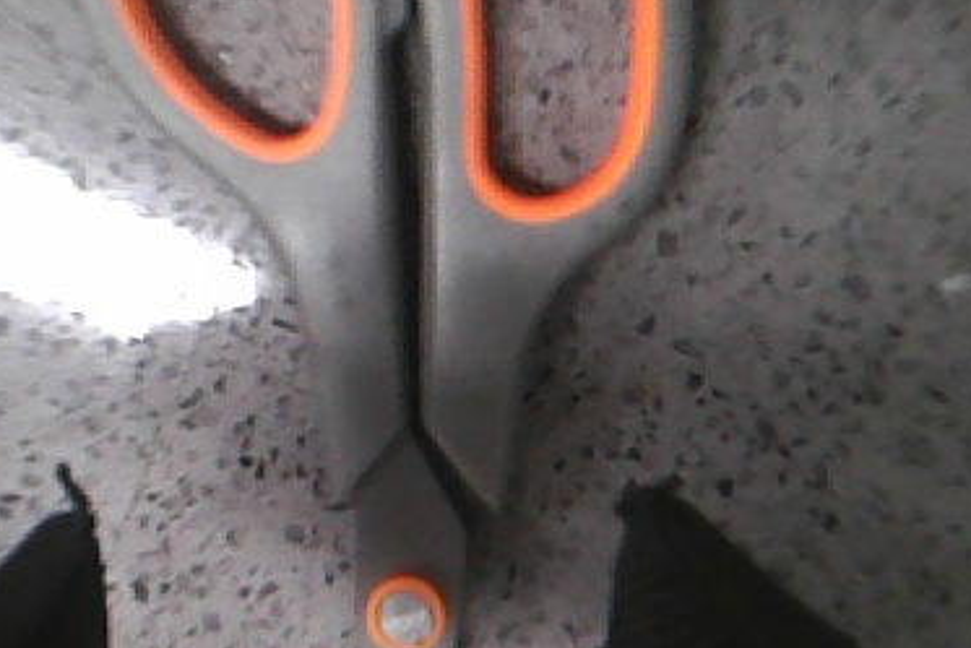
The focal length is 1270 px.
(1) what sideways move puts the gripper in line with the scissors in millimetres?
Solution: Right by 6 mm.
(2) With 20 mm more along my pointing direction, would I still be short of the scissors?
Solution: Yes.
